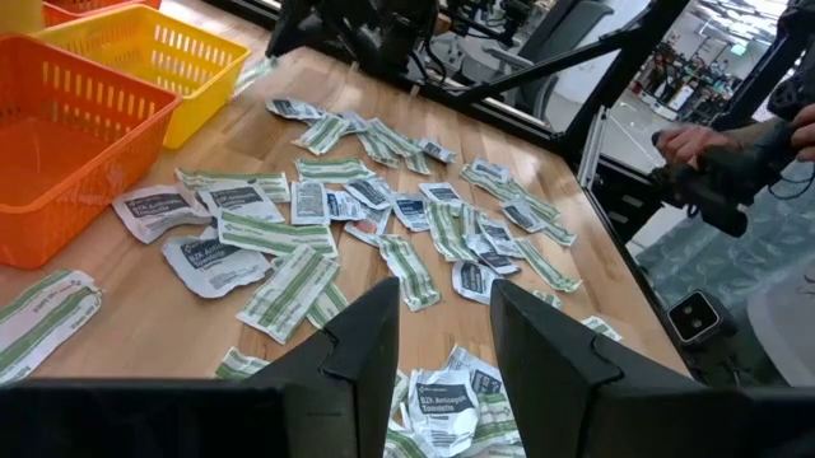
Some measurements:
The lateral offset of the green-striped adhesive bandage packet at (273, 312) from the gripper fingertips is 0.100 m to the left.
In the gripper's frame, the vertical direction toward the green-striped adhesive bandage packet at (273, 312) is down.
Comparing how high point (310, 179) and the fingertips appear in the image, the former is higher.
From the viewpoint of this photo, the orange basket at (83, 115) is 0.310 m away.
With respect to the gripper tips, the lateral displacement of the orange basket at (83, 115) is 0.259 m to the left.
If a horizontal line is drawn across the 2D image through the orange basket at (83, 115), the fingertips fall below it.
